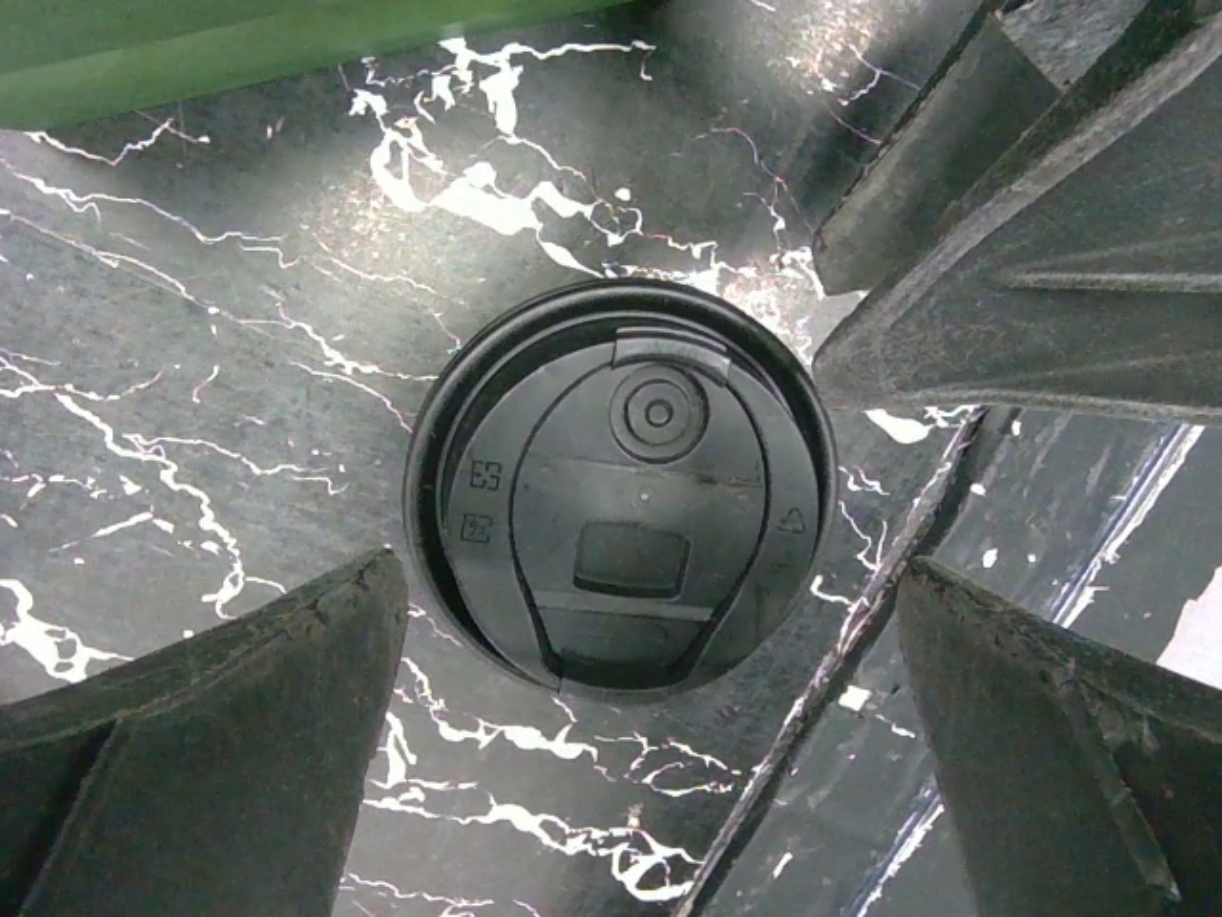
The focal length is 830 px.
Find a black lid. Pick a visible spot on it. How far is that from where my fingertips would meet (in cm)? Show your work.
Where the fingertips would meet: at (649, 565), depth ≈ 14.9 cm
Black lid: at (619, 497), depth ≈ 15.4 cm
Forward = object depth - fingertip depth = 15.4 - 14.9 = 0.5 cm
Right of the fingertips ≈ -0.6 cm
Down from the fingertips ≈ -1.2 cm
Straight-line distance = √(forward² + right² + down²) = √(0.5² + (-0.6)² + (-1.2)²) = 1.4 cm
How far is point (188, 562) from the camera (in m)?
0.261
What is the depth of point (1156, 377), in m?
0.123
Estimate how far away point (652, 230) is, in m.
0.260
